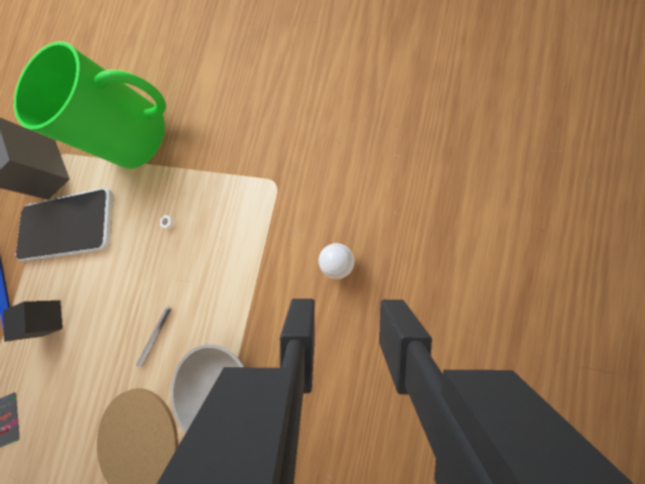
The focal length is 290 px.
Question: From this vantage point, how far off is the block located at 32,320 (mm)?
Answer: 315

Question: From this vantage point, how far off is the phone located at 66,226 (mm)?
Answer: 351

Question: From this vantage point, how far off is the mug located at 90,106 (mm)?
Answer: 263

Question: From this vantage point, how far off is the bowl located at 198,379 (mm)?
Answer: 270

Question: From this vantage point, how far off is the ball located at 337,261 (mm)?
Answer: 224

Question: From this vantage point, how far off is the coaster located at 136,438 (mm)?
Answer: 282

